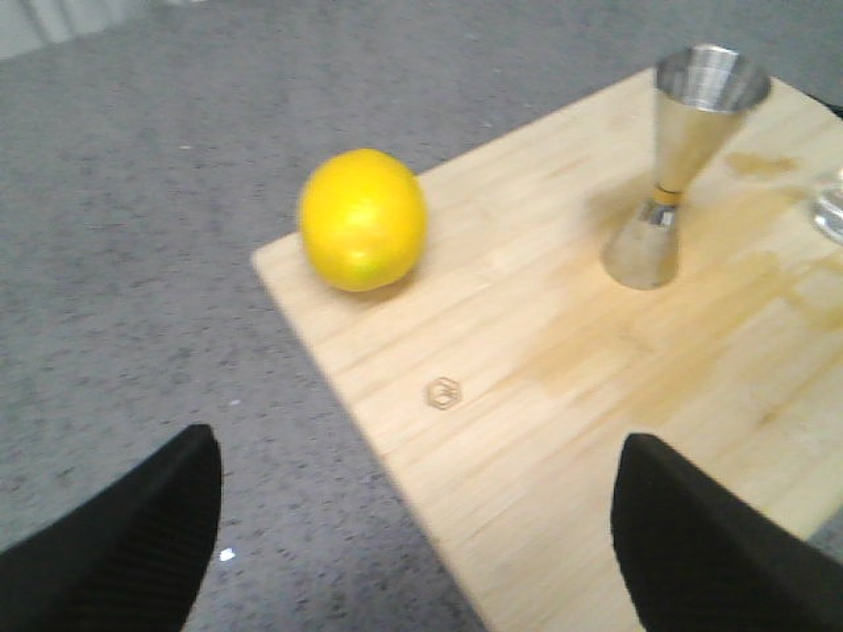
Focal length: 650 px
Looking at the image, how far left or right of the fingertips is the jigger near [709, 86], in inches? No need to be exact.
Right: 5 in.
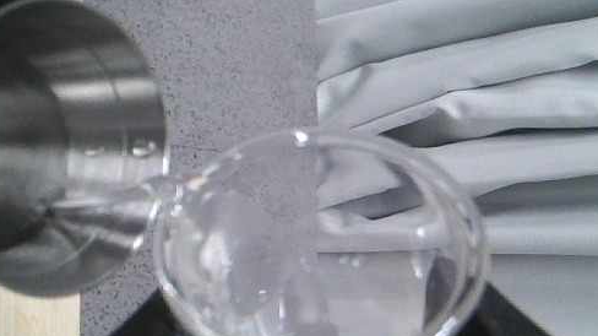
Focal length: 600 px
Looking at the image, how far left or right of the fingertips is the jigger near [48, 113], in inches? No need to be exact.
Left: 2 in.
